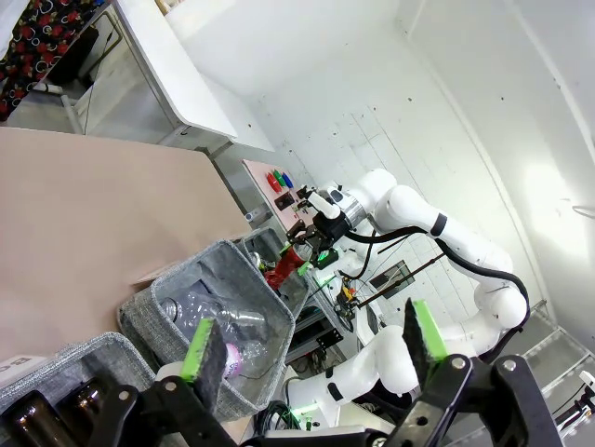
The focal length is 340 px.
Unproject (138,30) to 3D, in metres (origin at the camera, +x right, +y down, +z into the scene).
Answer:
(-0.657, -0.815, 1.106)

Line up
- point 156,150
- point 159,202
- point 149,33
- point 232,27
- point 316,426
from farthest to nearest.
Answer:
point 232,27 → point 149,33 → point 316,426 → point 156,150 → point 159,202

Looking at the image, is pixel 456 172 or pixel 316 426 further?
pixel 456 172

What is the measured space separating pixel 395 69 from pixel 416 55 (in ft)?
1.014

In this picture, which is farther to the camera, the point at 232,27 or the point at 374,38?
the point at 374,38

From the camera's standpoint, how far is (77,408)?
9.65 inches

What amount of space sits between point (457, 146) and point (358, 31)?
162.1 cm

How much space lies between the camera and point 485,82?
2391 mm

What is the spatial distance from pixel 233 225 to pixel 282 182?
1512 mm

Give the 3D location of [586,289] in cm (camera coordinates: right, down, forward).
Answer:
(272.9, 57.0, 230.9)

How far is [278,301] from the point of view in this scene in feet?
2.103

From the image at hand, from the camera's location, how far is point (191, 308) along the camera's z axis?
0.556m

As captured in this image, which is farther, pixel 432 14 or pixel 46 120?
pixel 432 14

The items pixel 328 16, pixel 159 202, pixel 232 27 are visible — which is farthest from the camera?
pixel 328 16

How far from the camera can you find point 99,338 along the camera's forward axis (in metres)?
0.277

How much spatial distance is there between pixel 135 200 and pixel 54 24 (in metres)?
0.971

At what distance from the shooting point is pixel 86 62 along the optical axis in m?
1.844

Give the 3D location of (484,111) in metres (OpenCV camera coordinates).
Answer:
(1.765, -1.109, 2.714)

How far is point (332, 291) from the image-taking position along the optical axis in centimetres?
212.0

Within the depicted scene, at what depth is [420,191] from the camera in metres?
3.522

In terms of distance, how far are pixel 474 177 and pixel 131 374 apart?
12.355 ft

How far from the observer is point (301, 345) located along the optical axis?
2.117 metres

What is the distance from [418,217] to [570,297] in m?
3.350
